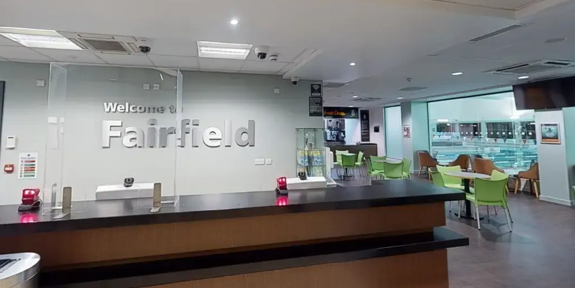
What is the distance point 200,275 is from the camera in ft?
5.45

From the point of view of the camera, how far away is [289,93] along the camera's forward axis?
5304 millimetres

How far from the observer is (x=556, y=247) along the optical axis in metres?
4.31

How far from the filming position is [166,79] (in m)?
2.79

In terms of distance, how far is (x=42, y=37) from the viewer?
123 inches

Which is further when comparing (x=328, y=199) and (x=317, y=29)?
(x=317, y=29)

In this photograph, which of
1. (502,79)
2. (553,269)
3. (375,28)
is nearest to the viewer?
(375,28)

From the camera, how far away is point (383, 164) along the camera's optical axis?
7.58 m

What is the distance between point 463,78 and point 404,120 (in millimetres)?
5153

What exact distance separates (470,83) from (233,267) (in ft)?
24.3

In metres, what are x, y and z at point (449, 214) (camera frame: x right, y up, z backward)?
(3.25, -1.42, -5.93)

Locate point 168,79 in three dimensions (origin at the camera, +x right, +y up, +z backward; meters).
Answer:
(-1.19, 0.64, -2.76)

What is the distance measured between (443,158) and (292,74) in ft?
28.3

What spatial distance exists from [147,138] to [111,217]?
3224 millimetres

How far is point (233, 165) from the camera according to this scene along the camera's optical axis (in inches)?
196

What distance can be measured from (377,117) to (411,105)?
3.20m

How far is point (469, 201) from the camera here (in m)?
5.88

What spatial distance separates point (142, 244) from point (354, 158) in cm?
872

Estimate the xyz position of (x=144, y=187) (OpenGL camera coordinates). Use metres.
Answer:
(-1.16, -0.36, -2.27)

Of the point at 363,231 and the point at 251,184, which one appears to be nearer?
the point at 363,231

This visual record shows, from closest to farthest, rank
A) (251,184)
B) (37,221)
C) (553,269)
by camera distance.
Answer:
(37,221) < (553,269) < (251,184)

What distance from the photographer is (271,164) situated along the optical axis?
204 inches

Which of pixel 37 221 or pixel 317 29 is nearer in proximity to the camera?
pixel 37 221
